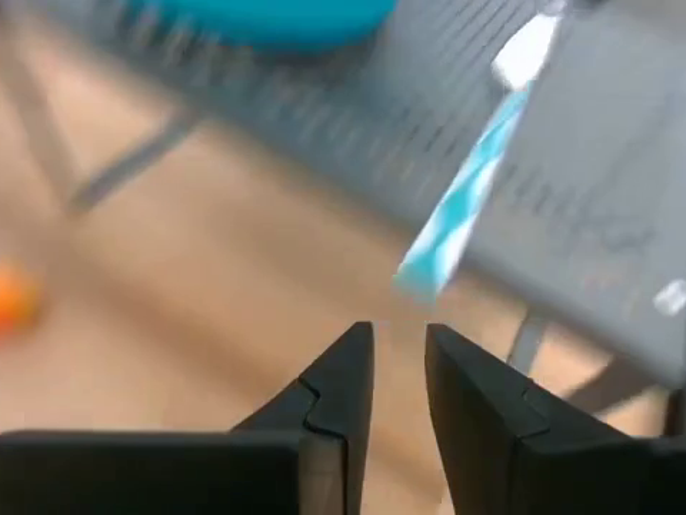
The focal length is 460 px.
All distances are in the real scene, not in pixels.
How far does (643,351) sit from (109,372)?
0.259 m

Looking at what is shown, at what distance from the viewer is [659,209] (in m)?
0.183

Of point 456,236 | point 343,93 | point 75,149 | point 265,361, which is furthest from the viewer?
point 75,149

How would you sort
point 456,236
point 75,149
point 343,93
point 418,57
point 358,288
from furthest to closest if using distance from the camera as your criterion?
point 75,149
point 358,288
point 418,57
point 343,93
point 456,236

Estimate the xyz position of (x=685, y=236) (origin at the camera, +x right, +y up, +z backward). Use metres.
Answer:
(0.135, 0.008, -0.176)

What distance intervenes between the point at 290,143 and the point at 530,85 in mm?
128

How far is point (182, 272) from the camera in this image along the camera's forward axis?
0.307 metres

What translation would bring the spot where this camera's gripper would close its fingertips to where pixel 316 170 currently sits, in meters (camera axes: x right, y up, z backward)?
(-0.025, 0.050, -0.056)

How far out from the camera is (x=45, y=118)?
14.34 inches

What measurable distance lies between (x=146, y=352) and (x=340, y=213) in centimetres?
16.6

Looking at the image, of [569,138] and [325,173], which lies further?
[569,138]

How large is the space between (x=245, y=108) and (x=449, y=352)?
130 millimetres

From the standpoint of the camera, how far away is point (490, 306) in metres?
0.332

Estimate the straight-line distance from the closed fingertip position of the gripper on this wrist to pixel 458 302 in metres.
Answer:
0.230

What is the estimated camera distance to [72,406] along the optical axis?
0.824 ft

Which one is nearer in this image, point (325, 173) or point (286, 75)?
point (325, 173)

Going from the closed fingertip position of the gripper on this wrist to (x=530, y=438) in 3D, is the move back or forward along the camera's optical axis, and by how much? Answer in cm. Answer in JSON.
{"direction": "back", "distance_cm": 5.1}

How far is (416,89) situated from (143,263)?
0.681 feet

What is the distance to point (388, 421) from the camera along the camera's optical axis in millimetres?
273

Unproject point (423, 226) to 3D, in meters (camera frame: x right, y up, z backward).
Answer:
(0.027, 0.010, -0.156)

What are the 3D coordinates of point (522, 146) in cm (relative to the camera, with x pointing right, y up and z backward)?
(7.5, 4.6, -19.1)

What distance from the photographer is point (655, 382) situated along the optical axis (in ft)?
0.477

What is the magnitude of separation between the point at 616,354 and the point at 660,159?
0.111 metres

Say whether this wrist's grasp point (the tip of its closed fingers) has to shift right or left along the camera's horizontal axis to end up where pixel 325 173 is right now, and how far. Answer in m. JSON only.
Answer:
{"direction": "left", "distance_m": 0.022}

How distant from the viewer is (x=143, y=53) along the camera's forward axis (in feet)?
0.606

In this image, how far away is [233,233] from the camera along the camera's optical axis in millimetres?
331

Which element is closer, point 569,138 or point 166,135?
point 569,138
